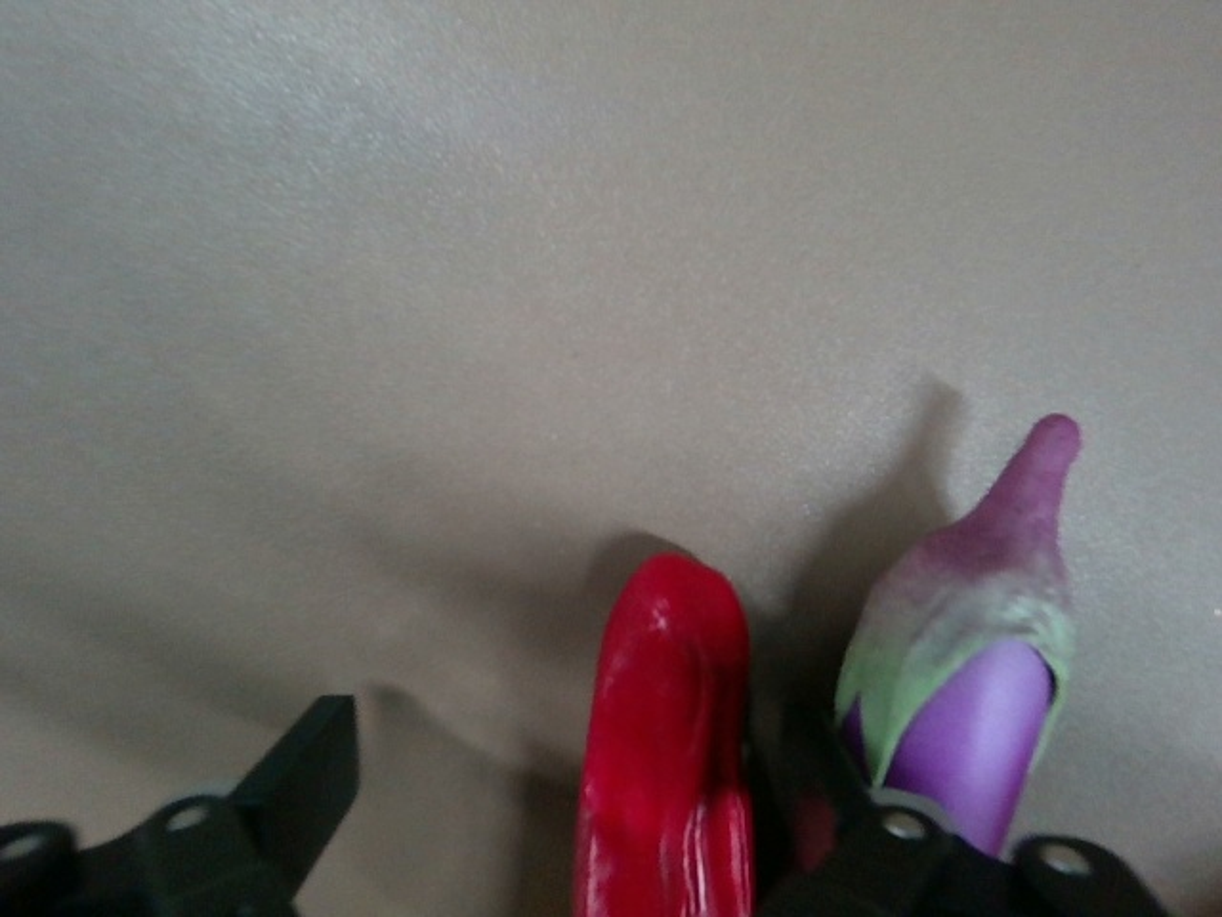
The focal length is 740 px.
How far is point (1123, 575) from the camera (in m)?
0.15
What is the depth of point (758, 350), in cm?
14.2
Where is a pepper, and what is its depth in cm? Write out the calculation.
Pixel: (663, 816)
Endpoints: (589, 735), (741, 735)
Span in pixels = 741 - 589 = 152 px
True span ≈ 2.8 cm
Distance = focal length * true span / span in pixels = 740 * 2.8 / 152 = 13.6 cm
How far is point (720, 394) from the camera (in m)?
0.14
